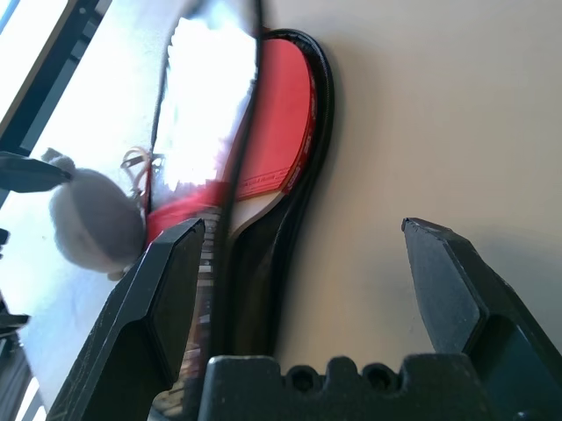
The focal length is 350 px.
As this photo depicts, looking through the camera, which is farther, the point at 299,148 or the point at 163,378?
the point at 299,148

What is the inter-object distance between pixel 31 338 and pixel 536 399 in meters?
0.490

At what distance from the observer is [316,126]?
0.701 feet

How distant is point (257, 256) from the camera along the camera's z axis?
20.2 cm

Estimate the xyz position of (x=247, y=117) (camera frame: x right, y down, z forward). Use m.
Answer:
(-0.019, -0.061, 0.229)

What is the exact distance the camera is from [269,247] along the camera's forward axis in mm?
200

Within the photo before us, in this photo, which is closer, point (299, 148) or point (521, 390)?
point (521, 390)

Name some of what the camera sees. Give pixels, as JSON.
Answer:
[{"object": "ping-pong paddle", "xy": [283, 113]}]

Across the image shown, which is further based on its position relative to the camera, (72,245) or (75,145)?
(75,145)

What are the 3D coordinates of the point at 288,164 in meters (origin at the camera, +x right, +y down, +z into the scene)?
(0.007, -0.026, 0.199)

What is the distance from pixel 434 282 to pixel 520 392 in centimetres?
3.4

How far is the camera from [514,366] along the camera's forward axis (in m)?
0.069

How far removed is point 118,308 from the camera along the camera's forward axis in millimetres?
79

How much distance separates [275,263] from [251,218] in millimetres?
30

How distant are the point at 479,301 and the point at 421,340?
8.9 centimetres

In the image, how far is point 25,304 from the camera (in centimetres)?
44.9

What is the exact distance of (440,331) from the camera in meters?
0.092

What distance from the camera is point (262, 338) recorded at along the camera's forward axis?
18.9 cm
